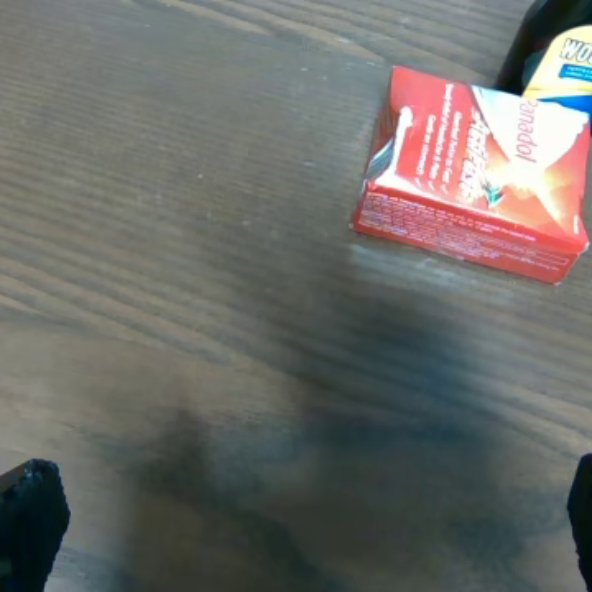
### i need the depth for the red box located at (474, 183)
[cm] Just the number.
19.9

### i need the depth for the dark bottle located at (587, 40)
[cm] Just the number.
20.1

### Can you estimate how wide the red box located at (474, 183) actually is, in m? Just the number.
0.082

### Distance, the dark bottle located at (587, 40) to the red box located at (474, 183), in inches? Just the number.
2.8

